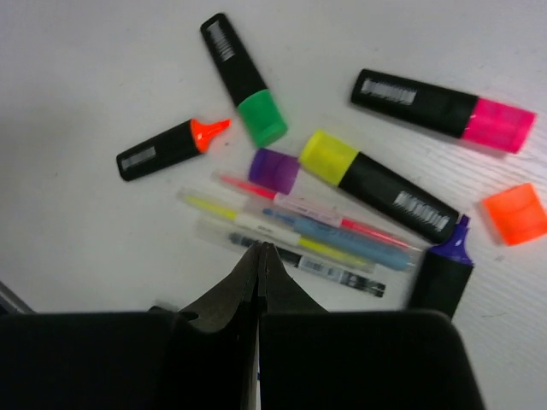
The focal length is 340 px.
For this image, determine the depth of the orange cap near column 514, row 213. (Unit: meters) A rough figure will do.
~0.19 meters
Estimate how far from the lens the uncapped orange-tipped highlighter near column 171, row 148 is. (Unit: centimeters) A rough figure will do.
~25 centimeters
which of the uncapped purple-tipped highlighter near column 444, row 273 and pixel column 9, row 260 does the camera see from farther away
Pixel column 9, row 260
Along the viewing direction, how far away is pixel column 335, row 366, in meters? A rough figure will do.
~0.03 meters
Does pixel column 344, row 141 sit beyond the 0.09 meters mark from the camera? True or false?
True
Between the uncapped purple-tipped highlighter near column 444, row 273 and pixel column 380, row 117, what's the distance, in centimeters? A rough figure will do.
~11 centimeters
